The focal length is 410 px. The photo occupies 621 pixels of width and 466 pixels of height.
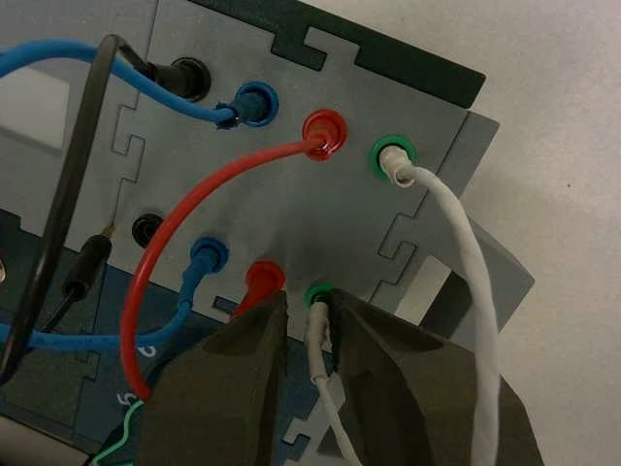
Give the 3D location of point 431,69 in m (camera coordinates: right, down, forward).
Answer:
(0.032, -0.043, 0.111)

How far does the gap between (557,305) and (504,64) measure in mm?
127

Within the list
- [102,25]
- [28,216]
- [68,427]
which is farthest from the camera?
[68,427]

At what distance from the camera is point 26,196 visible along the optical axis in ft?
0.451

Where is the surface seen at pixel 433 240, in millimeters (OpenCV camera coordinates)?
(37, 2, 129)

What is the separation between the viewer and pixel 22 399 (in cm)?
17.6

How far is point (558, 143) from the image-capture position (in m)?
0.194

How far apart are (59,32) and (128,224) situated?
61 millimetres

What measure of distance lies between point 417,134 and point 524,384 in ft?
0.643

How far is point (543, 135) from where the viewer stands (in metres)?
0.193

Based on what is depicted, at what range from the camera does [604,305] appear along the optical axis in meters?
0.221

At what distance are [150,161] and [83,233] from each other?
1.53 inches

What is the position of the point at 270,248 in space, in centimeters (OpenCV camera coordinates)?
(-1.3, 0.5, 13.5)

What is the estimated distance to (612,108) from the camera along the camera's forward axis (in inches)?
7.35

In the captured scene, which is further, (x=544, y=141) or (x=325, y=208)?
(x=544, y=141)

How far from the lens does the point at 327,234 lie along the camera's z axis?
0.432 ft

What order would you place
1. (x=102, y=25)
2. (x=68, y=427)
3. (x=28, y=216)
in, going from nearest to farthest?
1. (x=102, y=25)
2. (x=28, y=216)
3. (x=68, y=427)

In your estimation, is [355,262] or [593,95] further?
[593,95]

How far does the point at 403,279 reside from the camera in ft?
0.439

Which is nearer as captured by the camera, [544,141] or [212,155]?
[212,155]

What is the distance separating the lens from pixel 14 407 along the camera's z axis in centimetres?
17.9

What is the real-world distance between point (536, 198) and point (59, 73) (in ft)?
0.673

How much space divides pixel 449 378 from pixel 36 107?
13.9 cm
